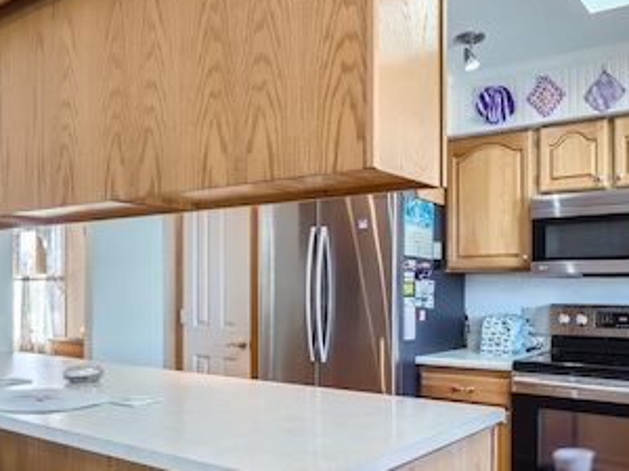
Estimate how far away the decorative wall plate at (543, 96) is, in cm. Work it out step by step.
Opposite edges: (556, 81), (534, 110)
True span ≈ 18.2 cm
Span in the image = sqrt((556 - 534)^2 + (110 - 81)^2) = 36 px
Focal length ≈ 640 px
Depth = focal length * true span / span in the image = 640 * 18.2 / 36 = 323.6 cm
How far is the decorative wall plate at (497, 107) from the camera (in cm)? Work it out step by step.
Opposite edges: (495, 84), (495, 126)
True span ≈ 21.4 cm
Span in the image = 126 - 84 = 42 px
Depth = focal length * true span / span in the image = 640 * 21.4 / 42 = 326.1 cm
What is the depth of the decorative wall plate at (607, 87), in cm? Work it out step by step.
Opposite edges: (616, 77), (591, 108)
True span ≈ 18.8 cm
Span in the image = sqrt((616 - 591)^2 + (108 - 77)^2) = 40 px
Depth = focal length * true span / span in the image = 640 * 18.8 / 40 = 300.8 cm
